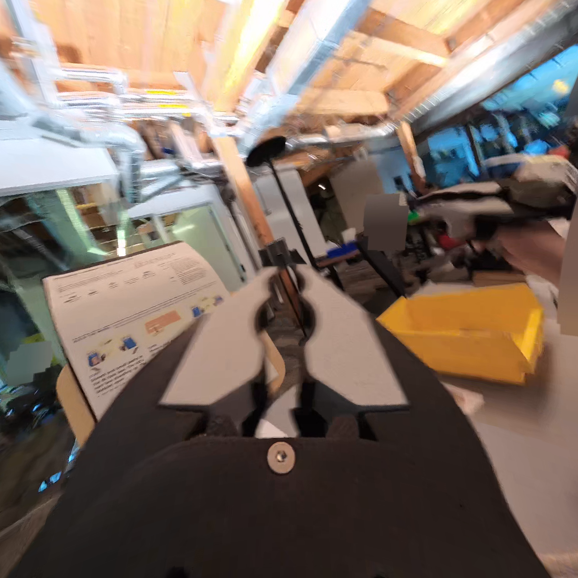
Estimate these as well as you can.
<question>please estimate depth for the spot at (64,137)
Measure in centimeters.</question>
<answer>Looks like 208.6 cm.</answer>
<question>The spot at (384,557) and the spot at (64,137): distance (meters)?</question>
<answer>About 3.127 m, straight-line.</answer>
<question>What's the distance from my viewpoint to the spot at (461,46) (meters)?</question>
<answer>It's roughly 4.412 m from the lens.</answer>
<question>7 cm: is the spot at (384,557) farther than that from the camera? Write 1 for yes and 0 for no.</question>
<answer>0</answer>
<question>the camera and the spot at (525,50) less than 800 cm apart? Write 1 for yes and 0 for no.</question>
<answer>1</answer>
